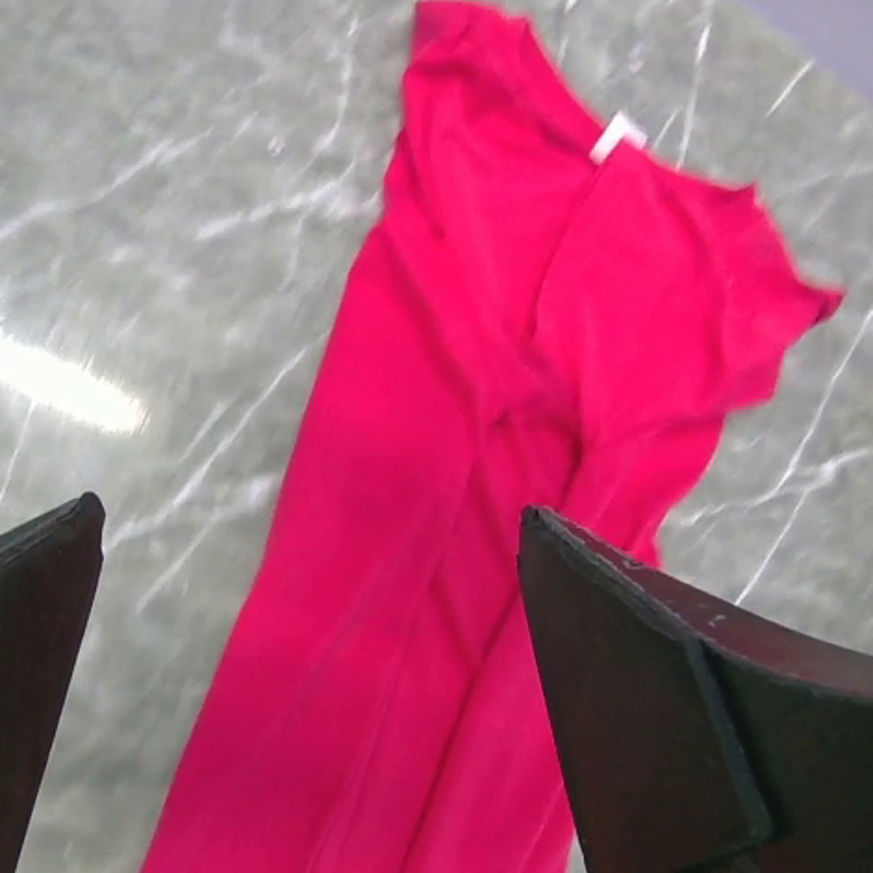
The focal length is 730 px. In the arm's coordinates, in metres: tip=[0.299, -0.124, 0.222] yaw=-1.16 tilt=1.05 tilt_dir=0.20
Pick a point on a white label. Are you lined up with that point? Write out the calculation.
White label: pixel (621, 130)
Going straight down, the gripper lands at: (171, 520)
Error right in the picture ≈ 0.247 m
Error up in the picture ≈ 0.234 m
Picture right, in the arm's axes = (cos(yaw), sin(yaw)) = (cos(-1.16), sin(-1.16)) = (0.399, -0.917)
Picture up, in the arm's axes = (-sin(yaw), cos(yaw)) = (0.917, 0.399)
Move = error right × picture right + error up × picture up = 0.247 × (0.399, -0.917) + 0.234 × (0.917, 0.399) = (0.313, -0.133) m
Target = tip + move = (0.299, -0.124) + (0.313, -0.133) = (0.612, -0.257) m
Length of the move = √(0.313² + (-0.133)²) = 0.340 m
Lined up (within 0.02 m)? 0.340 ≥ 0.02, so no
